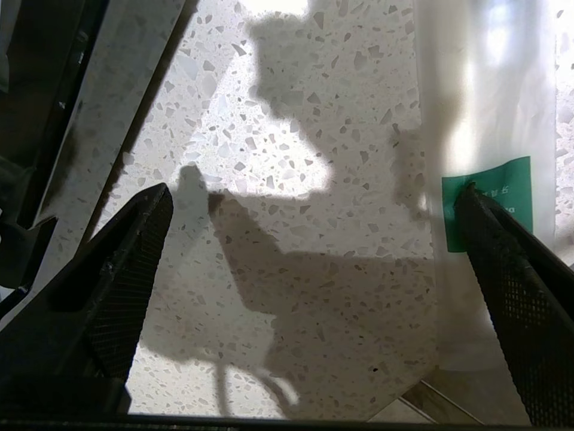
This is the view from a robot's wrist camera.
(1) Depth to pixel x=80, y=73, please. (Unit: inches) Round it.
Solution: Depth: 4 inches.
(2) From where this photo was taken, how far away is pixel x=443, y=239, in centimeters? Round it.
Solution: 13 centimeters, roughly.
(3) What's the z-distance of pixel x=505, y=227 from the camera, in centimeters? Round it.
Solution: I'd estimate 10 centimeters.
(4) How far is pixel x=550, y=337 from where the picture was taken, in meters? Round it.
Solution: About 0.07 meters.
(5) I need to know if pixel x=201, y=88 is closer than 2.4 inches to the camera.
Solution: no
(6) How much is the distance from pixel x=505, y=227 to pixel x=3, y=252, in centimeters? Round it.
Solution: roughly 19 centimeters
